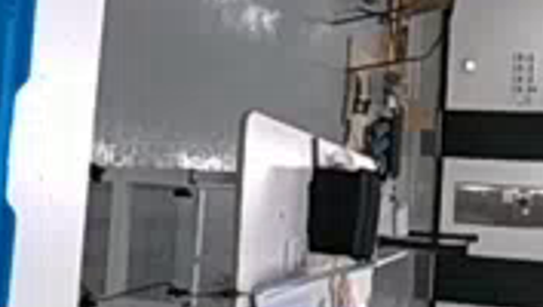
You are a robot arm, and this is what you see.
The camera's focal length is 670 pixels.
depth of the spot at pixel (237, 280)
Give it in metres.
Answer: The distance between the lens and the spot at pixel (237, 280) is 1.17 m.
The spot at pixel (388, 155) vs the spot at pixel (170, 164), which is nearer the lens?
Answer: Of the spot at pixel (388, 155) and the spot at pixel (170, 164), the lower depth value goes to the spot at pixel (170, 164).
Which is at less depth: the spot at pixel (338, 151) or the spot at pixel (259, 66)?
Answer: Comparing the spot at pixel (338, 151) and the spot at pixel (259, 66), the smaller distance from the camera belongs to the spot at pixel (338, 151).
Which is further into the scene, the spot at pixel (317, 10) or the spot at pixel (354, 44)?
Answer: Seen from the camera, of the spot at pixel (317, 10) and the spot at pixel (354, 44) the further one is the spot at pixel (354, 44).
